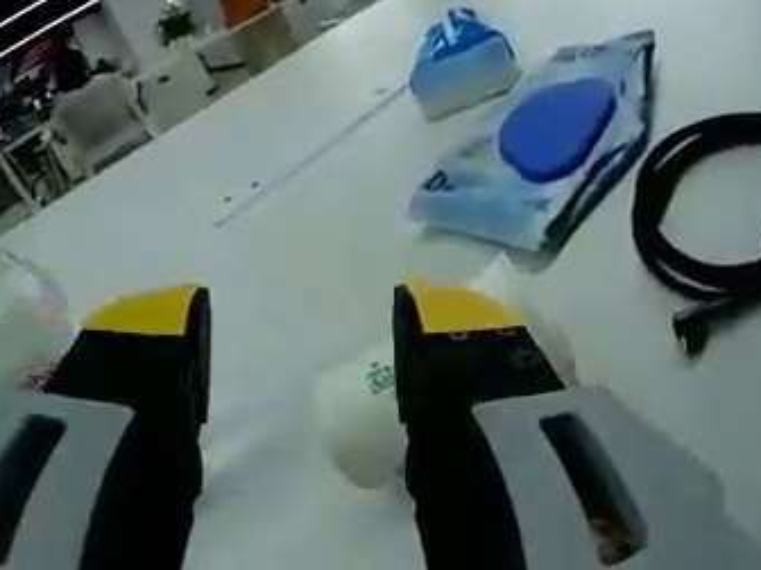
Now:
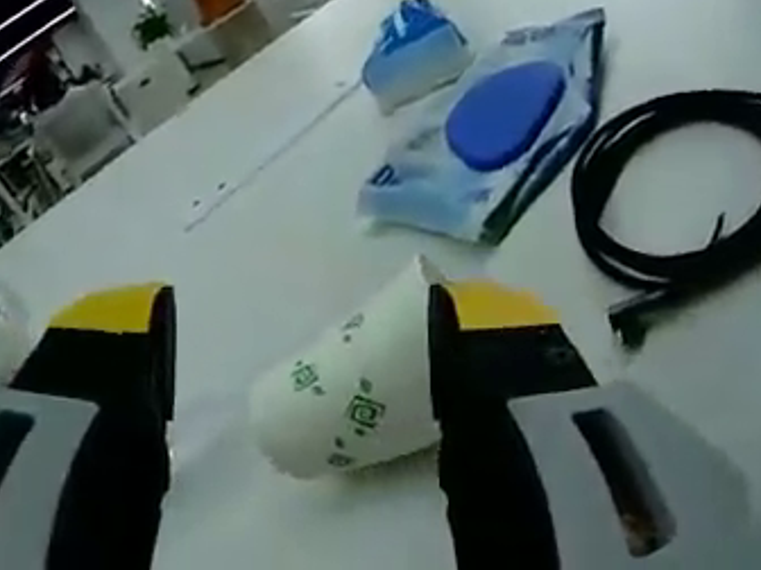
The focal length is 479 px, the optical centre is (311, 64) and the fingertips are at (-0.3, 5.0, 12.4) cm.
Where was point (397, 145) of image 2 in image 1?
[449, 153]
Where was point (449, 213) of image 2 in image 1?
[508, 221]
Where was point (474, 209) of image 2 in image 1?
[535, 217]
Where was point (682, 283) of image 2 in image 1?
[736, 294]
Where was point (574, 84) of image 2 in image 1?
[625, 102]
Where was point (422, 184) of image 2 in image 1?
[475, 192]
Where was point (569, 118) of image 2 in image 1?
[623, 135]
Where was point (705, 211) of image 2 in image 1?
[759, 226]
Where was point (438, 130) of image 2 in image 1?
[490, 139]
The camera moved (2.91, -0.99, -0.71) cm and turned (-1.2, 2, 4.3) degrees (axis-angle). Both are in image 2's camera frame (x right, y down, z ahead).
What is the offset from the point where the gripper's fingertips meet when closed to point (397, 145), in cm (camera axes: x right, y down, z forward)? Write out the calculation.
Match in image 1: (449, 153)
Lens distortion: too large to triangulate
Estimated depth ≈ 33.1 cm
Right of the camera ≈ 6.1 cm
Down from the camera ≈ 5.7 cm
Offset = (right, down, depth) − fingertips = (6.1, 5.7, 33.1) − (-0.3, 5.0, 12.4) = (6.4, 0.7, 20.7) cm
Between the fingers? no
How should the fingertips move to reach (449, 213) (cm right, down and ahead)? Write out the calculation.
Match in image 1: (508, 221)
Lens distortion: too large to triangulate
Estimated depth ≈ 25.4 cm
Right of the camera ≈ 7.8 cm
Down from the camera ≈ 8.4 cm
Offset = (right, down, depth) − fingertips = (7.8, 8.4, 25.4) − (-0.3, 5.0, 12.4) = (8.1, 3.4, 13.0) cm
Between the fingers? no
